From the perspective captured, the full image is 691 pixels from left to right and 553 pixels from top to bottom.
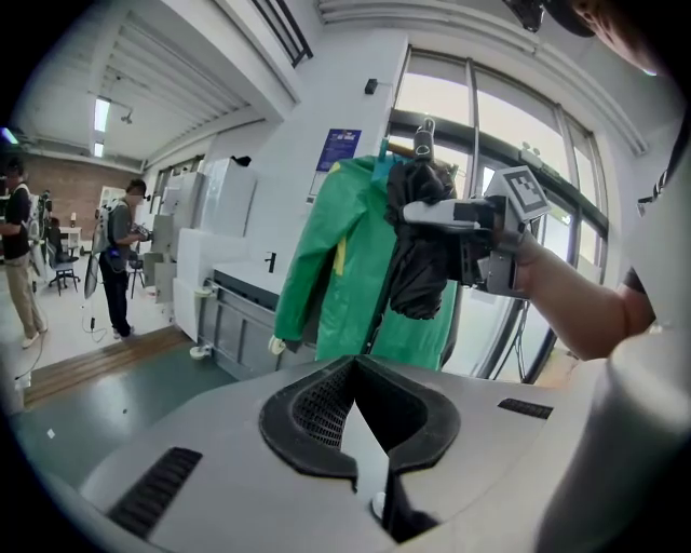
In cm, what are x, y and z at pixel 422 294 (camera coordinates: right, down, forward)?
(7.9, 2.0, 16.6)

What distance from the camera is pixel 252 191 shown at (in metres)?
1.407

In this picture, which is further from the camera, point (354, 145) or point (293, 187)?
point (293, 187)

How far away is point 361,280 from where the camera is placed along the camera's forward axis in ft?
1.484

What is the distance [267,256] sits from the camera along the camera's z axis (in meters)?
1.347

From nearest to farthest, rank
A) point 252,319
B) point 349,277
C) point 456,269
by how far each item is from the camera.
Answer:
1. point 456,269
2. point 349,277
3. point 252,319

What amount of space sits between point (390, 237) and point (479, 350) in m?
1.805

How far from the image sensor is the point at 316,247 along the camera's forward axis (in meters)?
0.386

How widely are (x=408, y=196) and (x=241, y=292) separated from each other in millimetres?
1223

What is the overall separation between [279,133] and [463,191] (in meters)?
1.971

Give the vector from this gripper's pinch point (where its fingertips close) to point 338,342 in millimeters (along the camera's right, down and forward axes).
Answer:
(-37, 136, 327)

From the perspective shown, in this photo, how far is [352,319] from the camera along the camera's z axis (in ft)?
1.470

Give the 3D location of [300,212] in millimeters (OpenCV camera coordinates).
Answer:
(-413, -544, 1318)

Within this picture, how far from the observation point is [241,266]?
1299 millimetres

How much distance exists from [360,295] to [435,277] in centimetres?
29.9

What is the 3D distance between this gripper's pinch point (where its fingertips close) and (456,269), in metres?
0.177

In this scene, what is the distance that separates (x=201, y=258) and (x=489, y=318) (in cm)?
268.8

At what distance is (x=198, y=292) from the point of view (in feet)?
3.261

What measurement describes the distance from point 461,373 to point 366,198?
2001 millimetres

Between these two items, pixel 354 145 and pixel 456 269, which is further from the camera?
pixel 354 145

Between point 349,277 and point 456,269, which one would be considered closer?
point 456,269

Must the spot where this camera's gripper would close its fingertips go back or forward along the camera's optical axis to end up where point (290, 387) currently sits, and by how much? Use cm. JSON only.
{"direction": "back", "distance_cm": 4.4}

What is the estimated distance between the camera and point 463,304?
1.385 m

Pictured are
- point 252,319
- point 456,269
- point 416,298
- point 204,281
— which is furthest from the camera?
point 204,281

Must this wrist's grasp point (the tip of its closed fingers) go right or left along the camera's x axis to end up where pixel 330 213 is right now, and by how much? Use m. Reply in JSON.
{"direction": "left", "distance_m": 0.052}

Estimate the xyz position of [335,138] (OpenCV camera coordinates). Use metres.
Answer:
(-0.120, -1.214, 1.194)

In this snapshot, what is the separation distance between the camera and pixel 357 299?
45.1 centimetres
